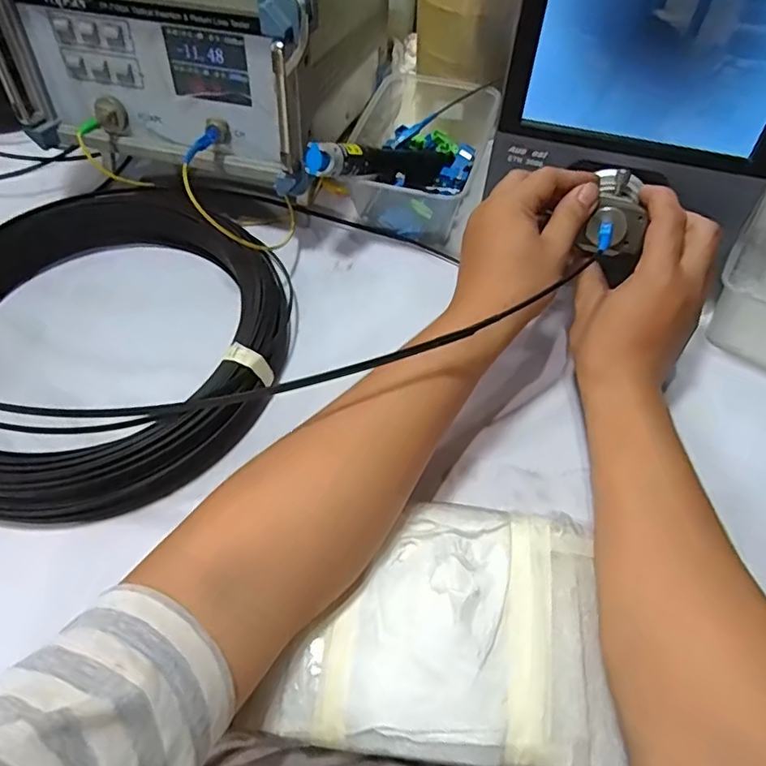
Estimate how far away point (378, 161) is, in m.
0.498
